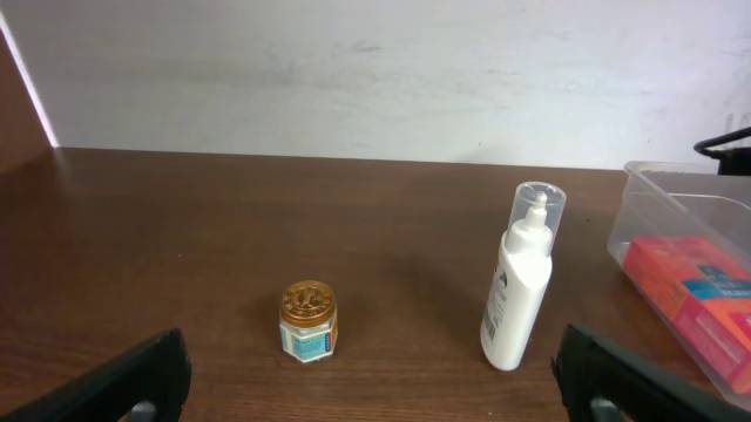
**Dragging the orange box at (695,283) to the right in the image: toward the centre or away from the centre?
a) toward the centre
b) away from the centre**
b

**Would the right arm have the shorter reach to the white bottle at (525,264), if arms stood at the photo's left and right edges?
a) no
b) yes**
b

